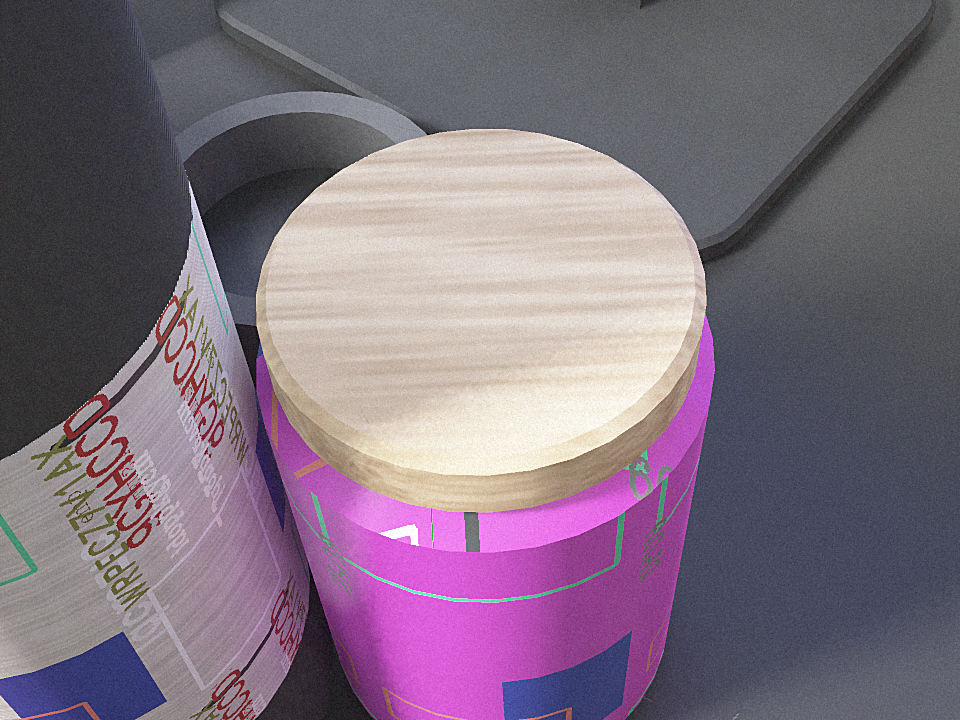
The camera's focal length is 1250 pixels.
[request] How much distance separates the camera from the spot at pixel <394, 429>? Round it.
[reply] 19 centimeters
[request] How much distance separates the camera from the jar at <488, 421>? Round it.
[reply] 19 centimeters
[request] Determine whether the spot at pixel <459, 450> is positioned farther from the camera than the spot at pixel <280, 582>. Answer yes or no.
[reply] no
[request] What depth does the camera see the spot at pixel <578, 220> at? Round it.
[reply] 21 centimeters
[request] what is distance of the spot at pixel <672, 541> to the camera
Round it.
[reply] 23 centimeters
